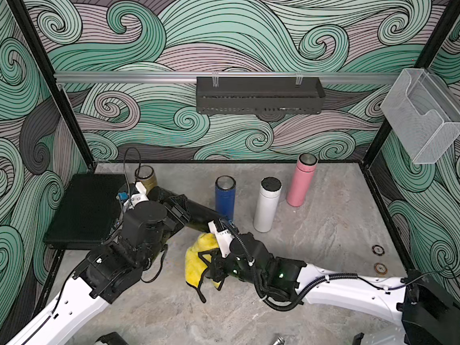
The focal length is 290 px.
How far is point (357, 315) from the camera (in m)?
0.84
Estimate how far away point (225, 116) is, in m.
1.11
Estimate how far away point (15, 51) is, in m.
0.82
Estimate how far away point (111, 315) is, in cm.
84.2
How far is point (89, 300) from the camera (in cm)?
43.8
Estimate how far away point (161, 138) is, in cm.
120.9
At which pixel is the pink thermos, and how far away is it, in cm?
(301, 181), 99.7 cm
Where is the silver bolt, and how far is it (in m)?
(280, 341), 0.771 m
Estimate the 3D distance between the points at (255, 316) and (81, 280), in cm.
54.9
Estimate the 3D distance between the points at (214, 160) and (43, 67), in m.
0.69
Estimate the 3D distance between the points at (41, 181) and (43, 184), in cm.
1.1
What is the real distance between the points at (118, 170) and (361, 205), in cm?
97.3
